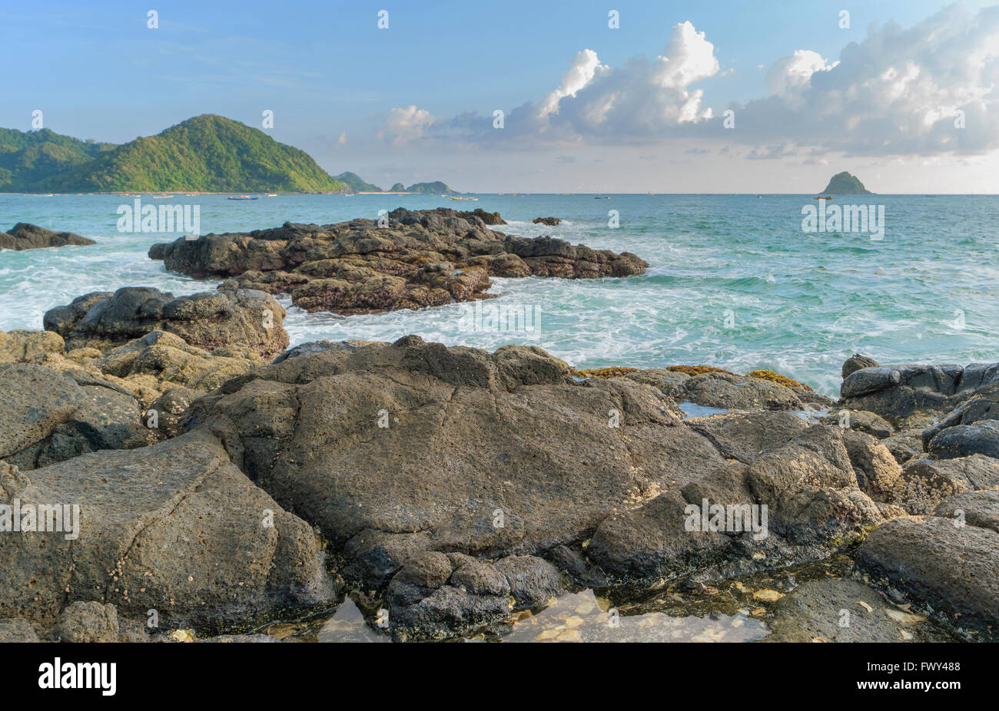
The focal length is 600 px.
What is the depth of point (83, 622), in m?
3.81
